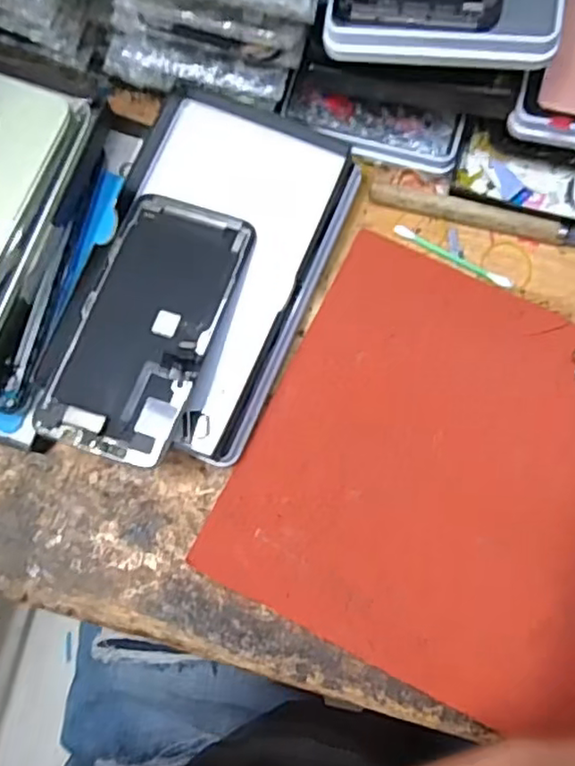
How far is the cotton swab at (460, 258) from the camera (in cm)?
33.5
